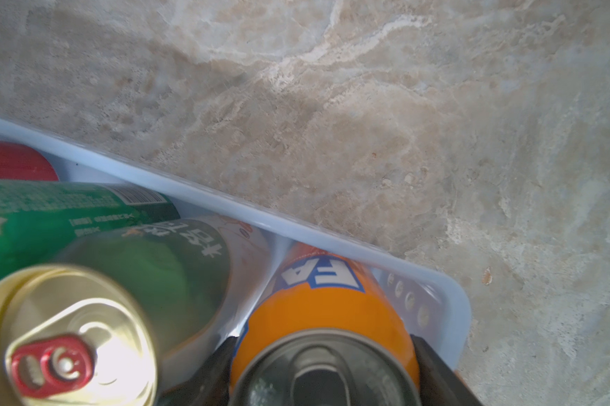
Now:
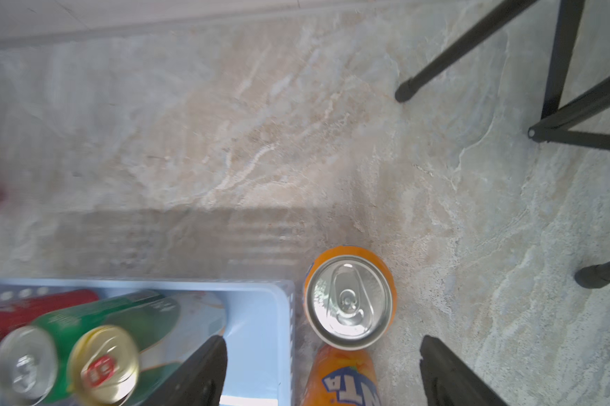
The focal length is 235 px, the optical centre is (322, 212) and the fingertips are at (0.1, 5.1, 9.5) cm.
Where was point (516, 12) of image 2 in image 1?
out of view
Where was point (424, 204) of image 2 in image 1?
[607, 209]
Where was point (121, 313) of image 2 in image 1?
[118, 238]
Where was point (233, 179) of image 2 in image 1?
[333, 53]
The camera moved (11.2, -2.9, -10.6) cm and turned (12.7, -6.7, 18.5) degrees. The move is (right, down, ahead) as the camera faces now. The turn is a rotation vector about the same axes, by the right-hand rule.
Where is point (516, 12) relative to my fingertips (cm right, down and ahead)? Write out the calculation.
Match in image 1: out of view, so can't triangulate
Estimated depth ≈ 14.7 cm
Right of the camera ≈ 12.1 cm
Down from the camera ≈ -11.7 cm
Offset = (right, down, depth) − fingertips = (12.1, -11.7, 14.7) − (0.1, 5.1, 9.5) = (12.0, -16.8, 5.2) cm
Between the fingers? no
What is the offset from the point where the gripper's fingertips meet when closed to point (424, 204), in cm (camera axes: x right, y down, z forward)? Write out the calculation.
Match in image 1: (607, 209)
Lens distortion: small
Corrected for the turn = (607, 209) rotated by (-12.7, 6.7, -18.5) degrees = (667, 155)
Disparity in x = 667 − 424 = 243 px
Pixels from centre = 667 − 322 = 345 px
Depth = (focal length × move right − pixels from centre × move ahead) / disparity = (235 × 11.2 − 345 × (-10.6)) / 243 = (2632 − (-3657)) / 243 = 6289 / 243 = 25.9 cm
Right of the camera = (x − centre x) × depth / focal length = (424 − 322) × 25.9 / 235 = 11.2 cm
Down from the camera = (y − centre y) × depth / focal length = (204 − 212) × 25.9 / 235 = -0.9 cm
Offset = (right, down, depth) − fingertips = (11.2, -0.9, 25.9) − (0.1, 5.1, 9.5) = (11.1, -6.0, 16.4) cm
Between the fingers? no
